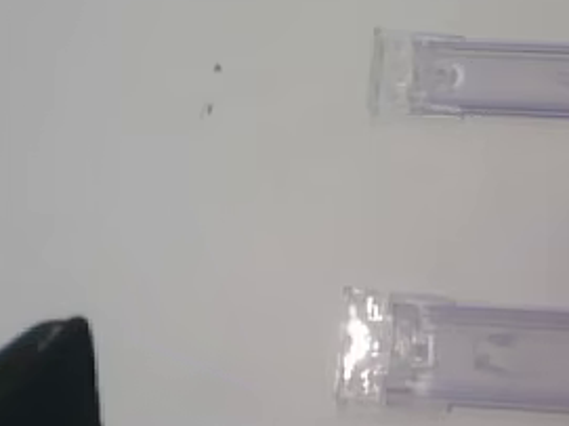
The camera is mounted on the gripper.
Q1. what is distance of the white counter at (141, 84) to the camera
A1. About 0.412 metres.

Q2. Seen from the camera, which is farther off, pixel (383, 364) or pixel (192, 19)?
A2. Pixel (192, 19).

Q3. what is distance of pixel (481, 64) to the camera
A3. About 0.396 metres.

